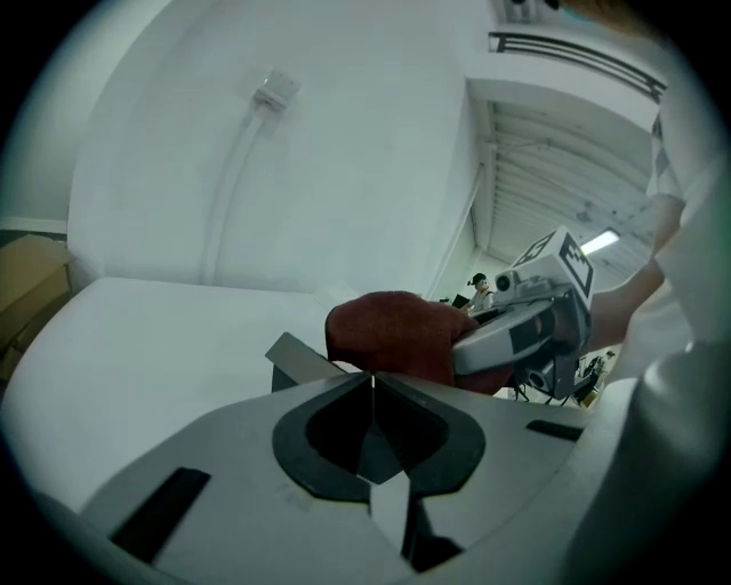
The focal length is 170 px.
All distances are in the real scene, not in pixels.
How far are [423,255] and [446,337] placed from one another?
1382 millimetres

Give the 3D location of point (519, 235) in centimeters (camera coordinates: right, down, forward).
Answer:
(343.7, -124.6, 308.2)

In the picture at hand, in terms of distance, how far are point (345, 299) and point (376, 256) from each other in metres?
0.463

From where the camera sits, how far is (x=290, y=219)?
1.510 feet

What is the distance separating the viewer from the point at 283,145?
339 millimetres

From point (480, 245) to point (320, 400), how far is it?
5896mm

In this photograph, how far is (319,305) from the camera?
1.592 feet

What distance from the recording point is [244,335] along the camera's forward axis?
25.8 cm

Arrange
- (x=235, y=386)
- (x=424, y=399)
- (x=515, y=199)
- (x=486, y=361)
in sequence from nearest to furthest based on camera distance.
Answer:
1. (x=424, y=399)
2. (x=486, y=361)
3. (x=235, y=386)
4. (x=515, y=199)

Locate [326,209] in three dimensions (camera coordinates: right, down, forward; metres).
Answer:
(-0.138, -0.269, 0.533)

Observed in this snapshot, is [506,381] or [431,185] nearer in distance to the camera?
[506,381]

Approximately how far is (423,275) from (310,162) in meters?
1.402

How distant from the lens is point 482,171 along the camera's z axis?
165.5cm

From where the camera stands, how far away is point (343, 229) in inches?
24.72

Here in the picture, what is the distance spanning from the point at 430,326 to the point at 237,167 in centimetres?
49.5

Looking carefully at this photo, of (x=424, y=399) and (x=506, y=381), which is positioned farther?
(x=506, y=381)

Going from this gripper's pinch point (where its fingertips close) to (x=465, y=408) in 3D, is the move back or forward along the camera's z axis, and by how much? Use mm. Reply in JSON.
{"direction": "back", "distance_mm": 51}

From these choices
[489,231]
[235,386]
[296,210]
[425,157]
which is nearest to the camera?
[235,386]

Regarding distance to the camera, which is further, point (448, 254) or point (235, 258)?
point (448, 254)

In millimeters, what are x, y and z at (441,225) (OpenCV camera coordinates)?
(656, -580, 1415)

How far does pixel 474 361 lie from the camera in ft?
0.336

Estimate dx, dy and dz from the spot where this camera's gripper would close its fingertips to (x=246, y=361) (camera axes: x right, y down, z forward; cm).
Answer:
(-18.8, 5.2, 10.4)

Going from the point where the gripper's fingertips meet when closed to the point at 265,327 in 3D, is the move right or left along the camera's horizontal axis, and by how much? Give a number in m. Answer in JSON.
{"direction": "left", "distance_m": 0.206}

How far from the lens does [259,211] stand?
38.4 cm

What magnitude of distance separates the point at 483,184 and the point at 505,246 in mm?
3055

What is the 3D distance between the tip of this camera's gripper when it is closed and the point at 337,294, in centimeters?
37.6

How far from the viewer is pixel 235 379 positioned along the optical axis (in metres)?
0.180
